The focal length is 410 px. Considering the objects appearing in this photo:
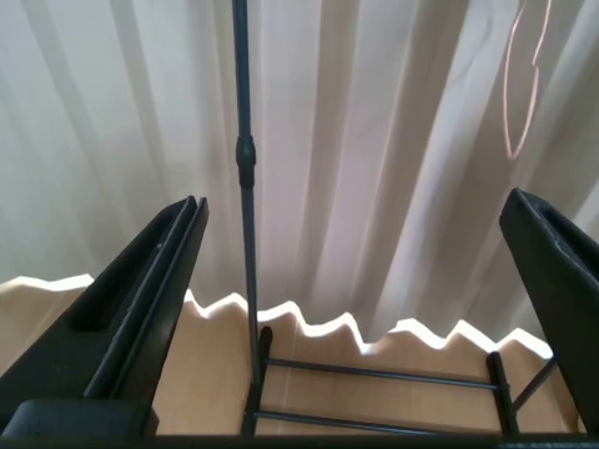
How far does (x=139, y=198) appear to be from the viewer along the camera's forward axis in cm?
115.0

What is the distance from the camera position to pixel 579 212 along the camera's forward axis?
0.92 m

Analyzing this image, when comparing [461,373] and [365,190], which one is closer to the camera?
[365,190]

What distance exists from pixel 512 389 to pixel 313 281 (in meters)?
0.73

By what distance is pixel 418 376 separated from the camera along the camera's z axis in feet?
4.17

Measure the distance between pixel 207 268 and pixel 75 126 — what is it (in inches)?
21.78

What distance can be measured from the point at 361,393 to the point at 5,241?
3.945 feet

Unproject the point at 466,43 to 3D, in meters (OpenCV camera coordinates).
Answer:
(0.285, -0.311, 0.675)

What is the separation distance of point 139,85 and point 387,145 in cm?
55.9

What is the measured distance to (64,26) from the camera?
0.84m

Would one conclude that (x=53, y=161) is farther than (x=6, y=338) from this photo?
No

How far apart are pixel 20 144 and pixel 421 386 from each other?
1308mm

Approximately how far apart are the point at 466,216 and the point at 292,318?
2.285 ft

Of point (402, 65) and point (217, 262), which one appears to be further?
point (217, 262)

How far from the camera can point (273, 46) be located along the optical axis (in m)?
0.80

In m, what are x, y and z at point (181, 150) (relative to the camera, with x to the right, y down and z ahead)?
(-0.285, -0.182, 1.008)

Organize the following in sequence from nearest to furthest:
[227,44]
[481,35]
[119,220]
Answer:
1. [481,35]
2. [227,44]
3. [119,220]

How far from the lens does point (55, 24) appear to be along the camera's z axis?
33.05 inches

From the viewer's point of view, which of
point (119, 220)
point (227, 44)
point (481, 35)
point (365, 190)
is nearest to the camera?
point (481, 35)

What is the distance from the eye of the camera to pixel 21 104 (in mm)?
973

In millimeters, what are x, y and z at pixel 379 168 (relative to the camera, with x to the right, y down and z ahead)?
(192, -132, 952)

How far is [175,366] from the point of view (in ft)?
4.25

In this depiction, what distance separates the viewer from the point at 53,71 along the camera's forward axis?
0.91 m
